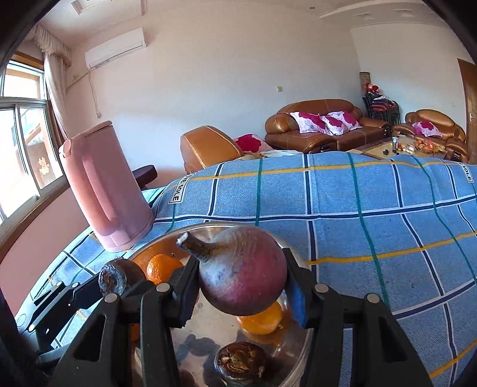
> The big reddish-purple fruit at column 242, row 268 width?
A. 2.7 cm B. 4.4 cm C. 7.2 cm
B.
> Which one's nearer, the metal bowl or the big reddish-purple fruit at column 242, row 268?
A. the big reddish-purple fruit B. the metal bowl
A.
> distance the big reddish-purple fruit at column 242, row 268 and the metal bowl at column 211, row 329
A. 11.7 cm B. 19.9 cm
A.
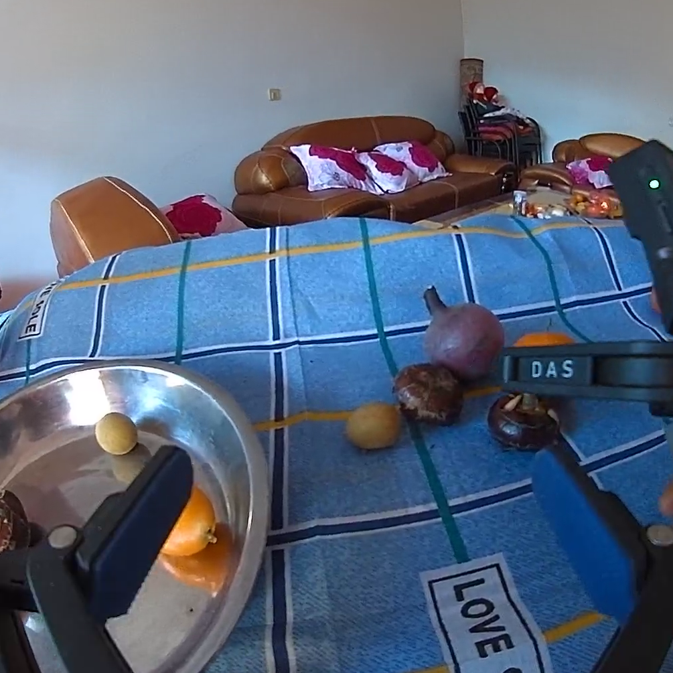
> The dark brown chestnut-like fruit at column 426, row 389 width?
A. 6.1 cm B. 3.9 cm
B.
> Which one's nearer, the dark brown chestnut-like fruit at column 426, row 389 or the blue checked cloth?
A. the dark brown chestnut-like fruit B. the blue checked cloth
A.
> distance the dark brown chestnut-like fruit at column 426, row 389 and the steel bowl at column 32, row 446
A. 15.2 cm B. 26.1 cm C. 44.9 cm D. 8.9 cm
B.
